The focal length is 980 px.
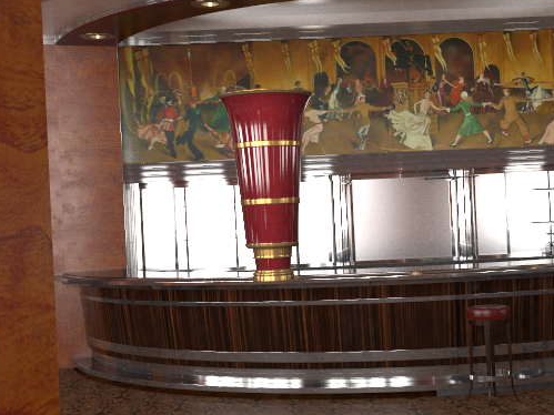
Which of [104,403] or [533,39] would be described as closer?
[104,403]

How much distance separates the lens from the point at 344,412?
25.0ft

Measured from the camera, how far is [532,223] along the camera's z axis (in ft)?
36.7

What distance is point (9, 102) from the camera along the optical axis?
1.79 m

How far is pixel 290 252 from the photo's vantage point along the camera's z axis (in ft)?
13.1

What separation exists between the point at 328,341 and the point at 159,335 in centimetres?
176

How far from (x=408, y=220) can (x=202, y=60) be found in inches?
117

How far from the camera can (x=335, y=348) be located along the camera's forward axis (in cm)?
831

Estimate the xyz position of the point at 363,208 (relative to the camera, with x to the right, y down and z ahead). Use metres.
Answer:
(1.00, 0.01, 11.32)

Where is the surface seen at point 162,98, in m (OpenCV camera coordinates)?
(-1.28, -1.23, 11.26)

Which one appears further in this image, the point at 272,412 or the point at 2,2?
the point at 272,412

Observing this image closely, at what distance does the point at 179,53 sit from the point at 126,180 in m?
1.55

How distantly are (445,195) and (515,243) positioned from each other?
0.98 m

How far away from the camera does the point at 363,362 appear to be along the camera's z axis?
325 inches

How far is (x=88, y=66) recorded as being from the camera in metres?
11.1

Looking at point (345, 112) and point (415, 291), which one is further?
point (345, 112)

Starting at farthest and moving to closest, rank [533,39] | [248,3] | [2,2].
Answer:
1. [533,39]
2. [248,3]
3. [2,2]

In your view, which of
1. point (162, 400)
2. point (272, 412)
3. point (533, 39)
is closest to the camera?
point (272, 412)

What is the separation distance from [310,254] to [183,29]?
2.92 m

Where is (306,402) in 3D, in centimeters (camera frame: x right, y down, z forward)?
(25, 161, 813)

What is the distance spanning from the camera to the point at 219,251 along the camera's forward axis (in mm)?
11415

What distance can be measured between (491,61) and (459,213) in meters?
1.77

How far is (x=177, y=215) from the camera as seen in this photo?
11443 millimetres
